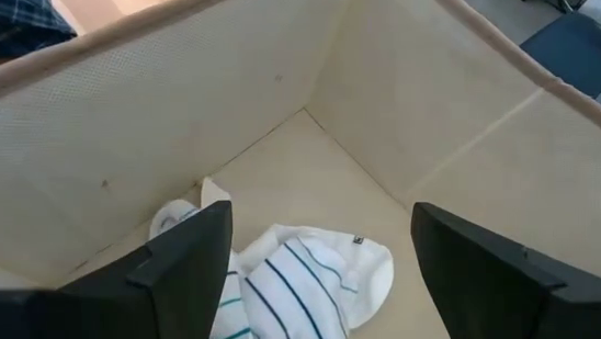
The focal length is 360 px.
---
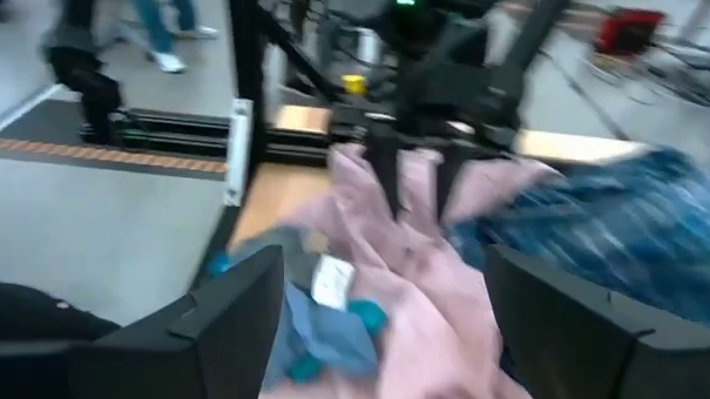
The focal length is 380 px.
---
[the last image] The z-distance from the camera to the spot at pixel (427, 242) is 444mm.
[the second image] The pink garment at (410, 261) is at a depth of 421mm.
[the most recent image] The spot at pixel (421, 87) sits 320mm from the camera.
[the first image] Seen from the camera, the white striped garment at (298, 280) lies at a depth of 269mm.
